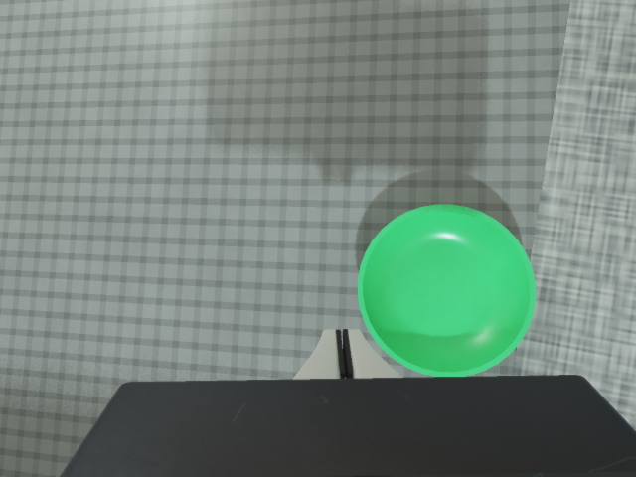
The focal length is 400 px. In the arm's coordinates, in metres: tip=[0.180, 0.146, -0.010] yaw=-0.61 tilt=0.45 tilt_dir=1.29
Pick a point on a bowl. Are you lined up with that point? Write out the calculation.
Bowl: pixel (446, 290)
Going straight down, the gripper lands at: (353, 317)
Offset right in the picture ≈ 0.057 m
Offset up in the picture ≈ 0.017 m
Picture right, in the arm's axes = (cos(yaw), sin(yaw)) = (cos(-0.61), sin(-0.61)) = (0.820, -0.573)
Picture up, in the arm's axes = (-sin(yaw), cos(yaw)) = (0.573, 0.820)
Move = offset right × picture right + offset up × picture up = 0.057 × (0.820, -0.573) + 0.017 × (0.573, 0.820) = (0.056, -0.019) m
Goal = tip + move = (0.180, 0.146) + (0.056, -0.019) = (0.236, 0.127) m
Distance to move = √(0.056² + (-0.019)²) = 0.059 m
Lined up (within 0.02 m)? 0.059 ≥ 0.02, so no
